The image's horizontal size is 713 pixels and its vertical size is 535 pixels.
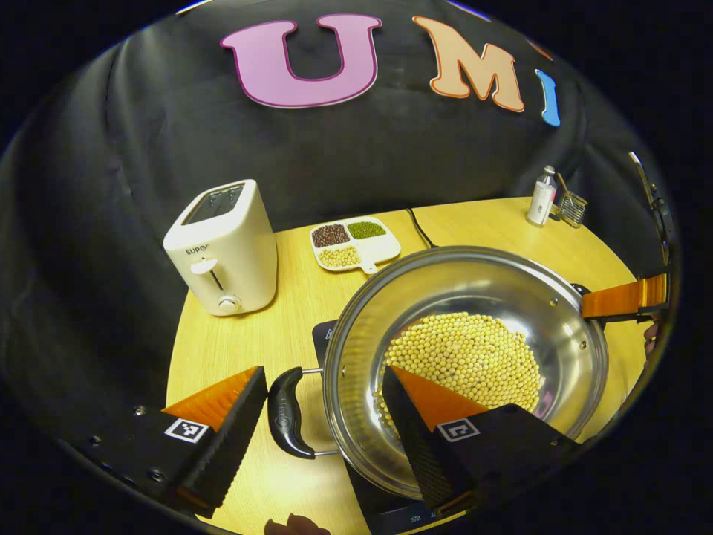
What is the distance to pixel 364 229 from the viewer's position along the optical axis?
465 mm

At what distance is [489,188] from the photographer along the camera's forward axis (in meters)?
0.574

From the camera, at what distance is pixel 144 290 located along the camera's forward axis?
365 millimetres

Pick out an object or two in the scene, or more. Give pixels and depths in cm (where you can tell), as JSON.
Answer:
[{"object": "steel pot", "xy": [561, 328]}, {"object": "white toaster", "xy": [224, 249], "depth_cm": 23.8}, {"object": "black induction cooktop", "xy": [324, 332], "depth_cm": 25.2}]

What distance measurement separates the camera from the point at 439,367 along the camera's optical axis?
0.619 feet

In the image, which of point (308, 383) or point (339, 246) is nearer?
point (308, 383)

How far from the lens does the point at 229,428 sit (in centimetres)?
6.5

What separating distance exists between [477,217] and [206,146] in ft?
2.068

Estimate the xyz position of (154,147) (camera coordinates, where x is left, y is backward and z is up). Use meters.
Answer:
(0.388, -0.280, 0.281)

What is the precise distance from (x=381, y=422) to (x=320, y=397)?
3.90 inches

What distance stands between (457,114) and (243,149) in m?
0.463

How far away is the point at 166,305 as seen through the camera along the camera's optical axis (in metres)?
0.430

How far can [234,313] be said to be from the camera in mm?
310

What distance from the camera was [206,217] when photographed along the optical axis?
271mm

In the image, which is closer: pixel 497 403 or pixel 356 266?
pixel 497 403

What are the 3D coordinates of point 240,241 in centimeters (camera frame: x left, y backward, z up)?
(13.2, -24.6, 3.4)

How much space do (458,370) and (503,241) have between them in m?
0.391

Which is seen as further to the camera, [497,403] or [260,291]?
[260,291]
